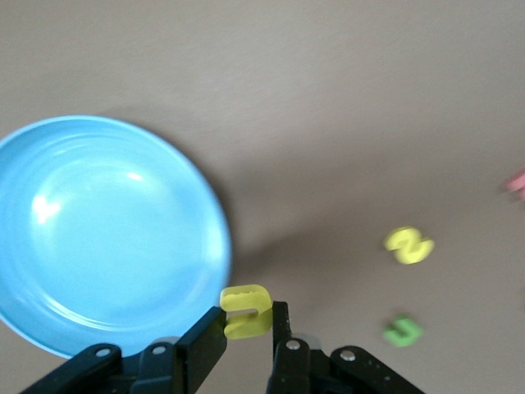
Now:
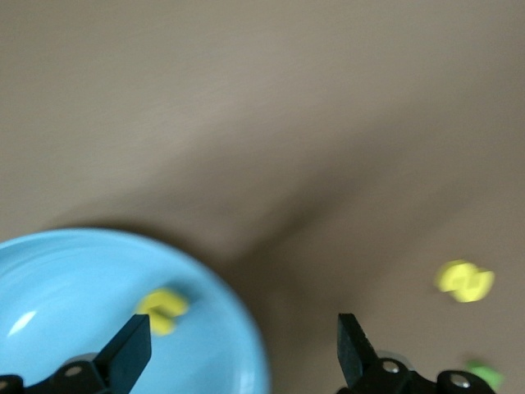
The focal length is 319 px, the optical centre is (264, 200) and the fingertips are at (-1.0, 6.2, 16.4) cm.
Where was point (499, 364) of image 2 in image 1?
[422, 319]
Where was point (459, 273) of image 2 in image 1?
[405, 236]
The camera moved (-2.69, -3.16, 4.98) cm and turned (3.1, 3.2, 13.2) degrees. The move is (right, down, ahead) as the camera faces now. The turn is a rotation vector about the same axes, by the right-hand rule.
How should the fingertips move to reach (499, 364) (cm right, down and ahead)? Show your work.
Match in image 1: (422, 319)
Lens distortion: small
Corrected for the turn = (422, 319) rotated by (-3.1, -3.2, -13.2) degrees = (428, 298)
Shift in x = 428 - 499 = -71 px
Pixels from centre = 428 - 264 = 164 px
Depth = (focal length × move right - pixels from centre × move ahead) / shift = (319 × (-2.69) - 164 × 4.98) / (-71) = (-858.11 - 816.72) / (-71) = -1674.83 / (-71) = 23.6 cm
Right of the camera ≈ 17.5 cm
Down from the camera ≈ 12.2 cm
From the fingertips = (right, down, depth) - fingertips = (17.5, 12.2, 23.6) - (-1.0, 6.2, 16.4) = (18.5, 6.0, 7.2) cm
Between the fingers? no
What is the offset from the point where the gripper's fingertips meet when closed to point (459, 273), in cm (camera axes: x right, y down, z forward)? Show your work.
Match in image 1: (405, 236)
Lens distortion: small
Corrected for the turn = (405, 236) rotated by (-3.1, -3.2, -13.2) degrees = (391, 222)
Shift in x = 391 - 459 = -68 px
Pixels from centre = 391 - 264 = 127 px
Depth = (focal length × move right - pixels from centre × move ahead) / shift = (319 × (-2.69) - 127 × 4.98) / (-68) = (-858.11 - 632.46) / (-68) = -1490.57 / (-68) = 21.9 cm
Right of the camera = (x - centre x) × depth / focal length = (459 - 264) × 21.9 / 319 = 13.4 cm
Down from the camera = (y - centre y) × depth / focal length = (273 - 200) × 21.9 / 319 = 5.0 cm
From the fingertips = (right, down, depth) - fingertips = (13.4, 5.0, 21.9) - (-1.0, 6.2, 16.4) = (14.4, -1.2, 5.5) cm
Between the fingers? no
